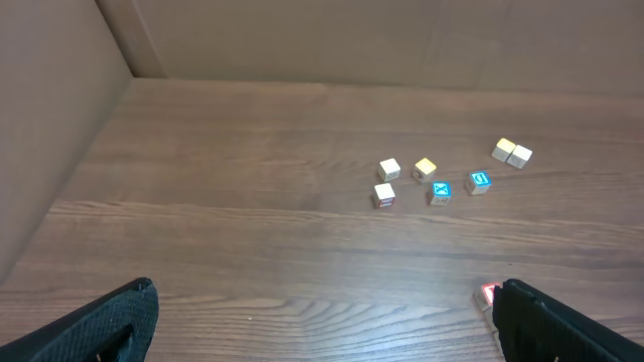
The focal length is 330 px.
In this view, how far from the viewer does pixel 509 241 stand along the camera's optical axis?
56.6cm

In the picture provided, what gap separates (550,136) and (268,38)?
672 millimetres

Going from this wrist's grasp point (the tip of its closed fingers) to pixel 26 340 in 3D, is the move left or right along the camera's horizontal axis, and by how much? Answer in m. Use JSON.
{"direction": "left", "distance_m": 0.052}

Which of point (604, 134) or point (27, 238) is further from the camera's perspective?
point (604, 134)

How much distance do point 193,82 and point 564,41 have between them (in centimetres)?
85.9

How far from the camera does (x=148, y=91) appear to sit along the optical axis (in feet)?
2.604

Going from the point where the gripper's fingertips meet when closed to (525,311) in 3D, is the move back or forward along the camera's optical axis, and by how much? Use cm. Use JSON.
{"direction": "back", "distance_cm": 1.7}

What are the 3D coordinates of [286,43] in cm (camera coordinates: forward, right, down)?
(76.0, -8.6, -32.2)

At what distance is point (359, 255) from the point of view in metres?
0.549

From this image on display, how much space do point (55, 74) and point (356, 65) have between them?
24.53 inches

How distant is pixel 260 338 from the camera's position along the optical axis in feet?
1.554

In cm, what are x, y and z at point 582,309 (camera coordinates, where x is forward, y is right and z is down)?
(50.0, 40.0, 19.7)

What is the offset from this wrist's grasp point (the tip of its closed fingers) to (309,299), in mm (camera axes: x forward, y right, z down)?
(412, -21, 148)

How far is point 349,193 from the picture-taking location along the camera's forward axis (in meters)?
0.622

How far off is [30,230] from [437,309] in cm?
70.1

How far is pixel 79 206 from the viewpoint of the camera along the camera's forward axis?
1.968 ft

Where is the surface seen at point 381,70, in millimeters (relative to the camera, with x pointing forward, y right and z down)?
(791, 142, -269)

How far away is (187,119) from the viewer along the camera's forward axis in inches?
28.97

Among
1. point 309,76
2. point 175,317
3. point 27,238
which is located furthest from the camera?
point 309,76

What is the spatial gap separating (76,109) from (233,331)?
22.48 inches

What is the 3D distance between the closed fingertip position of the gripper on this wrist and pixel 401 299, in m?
0.456

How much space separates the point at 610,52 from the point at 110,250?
3.593 feet

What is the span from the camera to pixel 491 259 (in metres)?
0.546

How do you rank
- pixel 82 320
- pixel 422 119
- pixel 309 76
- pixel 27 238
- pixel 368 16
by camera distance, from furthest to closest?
1. pixel 309 76
2. pixel 422 119
3. pixel 368 16
4. pixel 27 238
5. pixel 82 320

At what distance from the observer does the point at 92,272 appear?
0.528 m

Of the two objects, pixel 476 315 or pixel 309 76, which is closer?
pixel 476 315

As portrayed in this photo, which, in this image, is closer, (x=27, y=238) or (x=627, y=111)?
(x=27, y=238)
